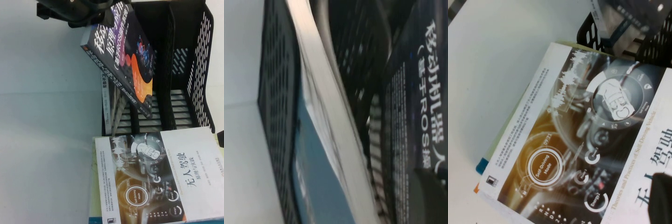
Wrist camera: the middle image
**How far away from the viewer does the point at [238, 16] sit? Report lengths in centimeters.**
The point at [238, 16] appears at a camera distance of 30.4 centimeters.

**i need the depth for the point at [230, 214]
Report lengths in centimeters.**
The point at [230, 214] lies at roughly 41.5 centimeters from the camera.

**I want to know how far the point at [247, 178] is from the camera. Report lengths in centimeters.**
The distance between the lens and the point at [247, 178] is 44.3 centimeters.

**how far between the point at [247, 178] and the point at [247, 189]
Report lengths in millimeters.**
Measured point to point, the point at [247, 178] and the point at [247, 189] are 17 millimeters apart.

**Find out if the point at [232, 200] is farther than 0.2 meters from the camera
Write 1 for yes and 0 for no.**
1

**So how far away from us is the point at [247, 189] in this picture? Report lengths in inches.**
The camera sees the point at [247, 189] at a depth of 17.2 inches.

